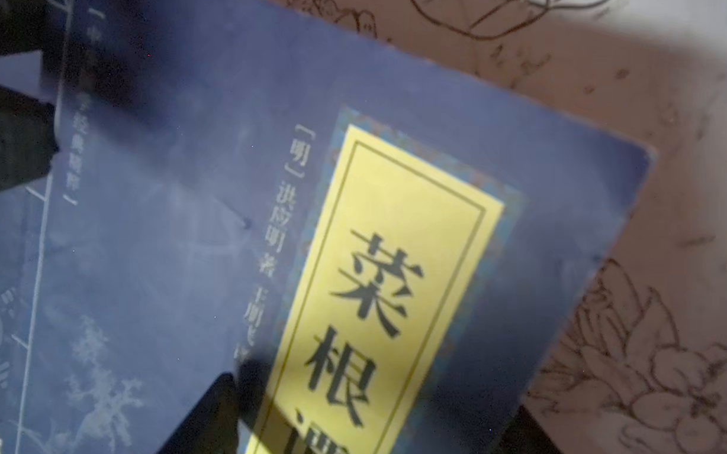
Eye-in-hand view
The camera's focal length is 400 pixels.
| distance from camera to the spot at (180, 32) (mm) | 82 |
| the spot at (98, 194)/the spot at (213, 68) closer to camera | spot at (213, 68) |
| distance from the spot at (403, 417) to the spot at (176, 87) (mm) | 80 |
| depth of the spot at (27, 30) (mm) | 96 |
| distance the spot at (27, 30) to the spot at (98, 194) (mm) | 44 |
| camera range to the spot at (403, 417) (mm) | 82 |
| the spot at (176, 87) depth (mm) | 86 |
